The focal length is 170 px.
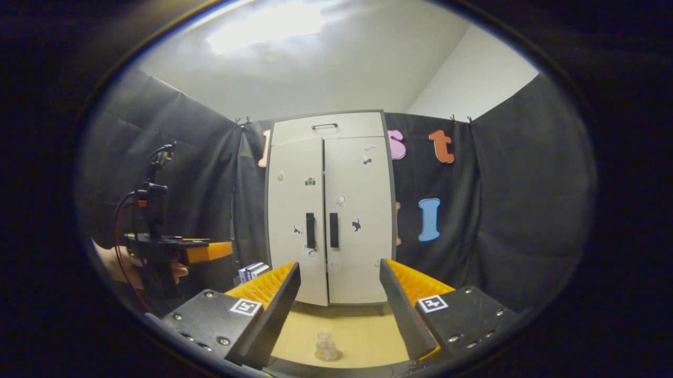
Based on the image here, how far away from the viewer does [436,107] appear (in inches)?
62.30

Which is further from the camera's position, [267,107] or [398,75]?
[267,107]

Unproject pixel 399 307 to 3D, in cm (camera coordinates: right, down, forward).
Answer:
(4.1, 8.5, 8.0)

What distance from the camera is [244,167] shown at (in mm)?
1008

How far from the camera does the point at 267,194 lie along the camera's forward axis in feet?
2.177

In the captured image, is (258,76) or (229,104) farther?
(229,104)

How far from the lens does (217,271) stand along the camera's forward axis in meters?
0.731

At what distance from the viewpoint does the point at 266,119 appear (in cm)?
107.0

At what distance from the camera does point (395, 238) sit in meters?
0.598

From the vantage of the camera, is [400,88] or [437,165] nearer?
[437,165]

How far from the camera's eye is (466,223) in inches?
35.59

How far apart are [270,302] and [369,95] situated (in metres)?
2.854

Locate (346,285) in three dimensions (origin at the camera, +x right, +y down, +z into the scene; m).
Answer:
(0.034, 0.422, 0.583)

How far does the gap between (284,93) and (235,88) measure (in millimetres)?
793

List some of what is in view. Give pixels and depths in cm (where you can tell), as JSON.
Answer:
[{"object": "stickered cabinet", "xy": [328, 210], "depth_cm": 62.8}, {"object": "coaster", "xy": [327, 357]}, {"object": "wooden counter", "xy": [363, 330]}]

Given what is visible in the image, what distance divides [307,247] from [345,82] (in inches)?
94.40

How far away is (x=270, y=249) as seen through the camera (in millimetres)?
628

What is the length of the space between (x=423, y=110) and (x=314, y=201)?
233.8cm
